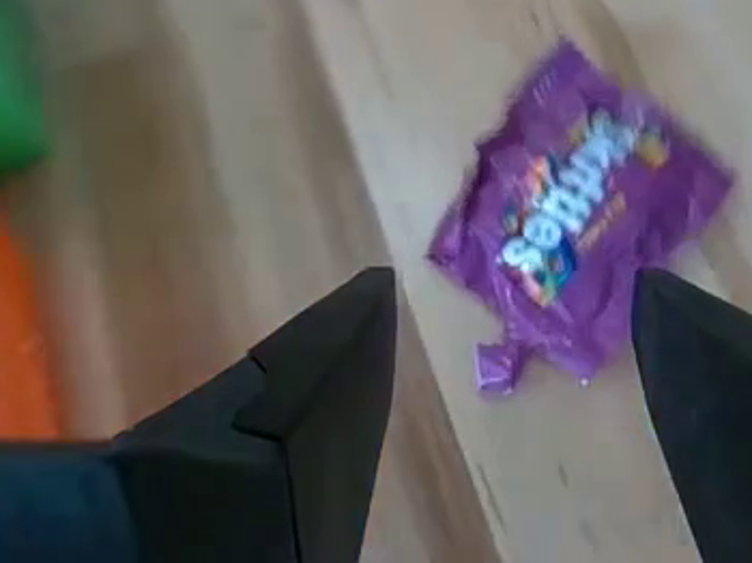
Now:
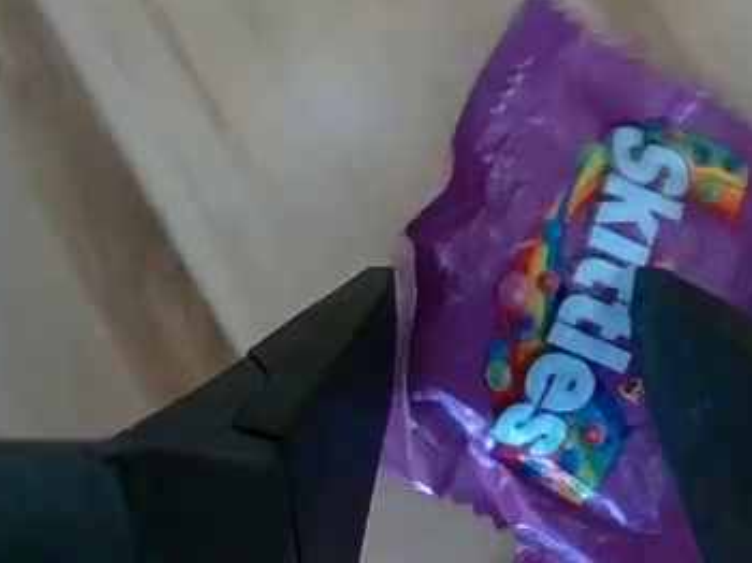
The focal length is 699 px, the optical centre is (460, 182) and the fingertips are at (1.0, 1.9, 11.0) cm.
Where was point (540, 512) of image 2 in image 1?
[522, 310]
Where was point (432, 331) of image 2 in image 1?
[481, 199]
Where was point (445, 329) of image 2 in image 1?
[487, 199]
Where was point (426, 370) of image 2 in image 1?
[474, 218]
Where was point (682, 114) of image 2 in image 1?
[637, 112]
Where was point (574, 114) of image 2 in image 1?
[576, 102]
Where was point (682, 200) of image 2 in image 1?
[625, 151]
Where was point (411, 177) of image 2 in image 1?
[485, 127]
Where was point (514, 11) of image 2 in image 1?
[552, 45]
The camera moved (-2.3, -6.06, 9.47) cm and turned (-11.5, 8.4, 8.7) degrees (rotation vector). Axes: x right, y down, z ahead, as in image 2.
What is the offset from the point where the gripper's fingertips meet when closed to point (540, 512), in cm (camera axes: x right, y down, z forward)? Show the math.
Same point in image 1: (522, 310)
Lens distortion: small
Corrected for the turn = (522, 310) rotated by (11.5, -8.4, -8.7) degrees = (427, 166)
Shift in y = 166 - 512 = -346 px
Pixels from centre = 166 - 182 = -16 px
Depth = (focal length * move down - pixels from centre * move ahead) / shift = (699 * (-6.06) - (-16) * 9.47) / (-346) = (-4235.94 - (-151.52)) / (-346) = -4084.42 / (-346) = 11.8 cm
Right of the camera = (x - centre x) * depth / focal length = (540 - 460) * 11.8 / 699 = 1.4 cm
Down from the camera = (y - centre y) * depth / focal length = (512 - 182) * 11.8 / 699 = 5.6 cm
From the fingertips = (right, down, depth) - fingertips = (1.4, 5.6, 11.8) - (1.0, 1.9, 11.0) = (0.4, 3.7, 0.8) cm
Is that point where the fingertips would close? no
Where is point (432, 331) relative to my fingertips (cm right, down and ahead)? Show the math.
Same point in image 1: (481, 199)
Lens distortion: small
Corrected for the turn = (481, 199) rotated by (11.5, -8.4, -8.7) degrees = (369, 62)
Shift in y = 62 - 331 = -269 px
Pixels from centre = 62 - 182 = -120 px
Depth = (focal length * move down - pixels from centre * move ahead) / shift = (699 * (-6.06) - (-120) * 9.47) / (-269) = (-4235.94 - (-1136.4)) / (-269) = -3099.54 / (-269) = 11.5 cm
Right of the camera = (x - centre x) * depth / focal length = (432 - 460) * 11.5 / 699 = -0.5 cm
Down from the camera = (y - centre y) * depth / focal length = (331 - 182) * 11.5 / 699 = 2.5 cm
From the fingertips = (right, down, depth) - fingertips = (-0.5, 2.5, 11.5) - (1.0, 1.9, 11.0) = (-1.5, 0.6, 0.5) cm
Is that point where the fingertips would close? yes
